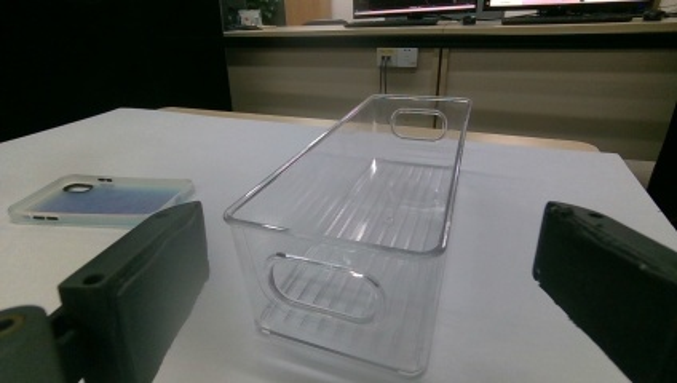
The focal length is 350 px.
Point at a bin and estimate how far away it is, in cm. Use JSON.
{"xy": [363, 219], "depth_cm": 28.6}
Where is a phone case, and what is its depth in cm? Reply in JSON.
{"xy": [99, 200], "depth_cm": 33.7}
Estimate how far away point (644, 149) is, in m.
1.337
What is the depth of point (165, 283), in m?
0.071
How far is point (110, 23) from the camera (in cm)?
96.1
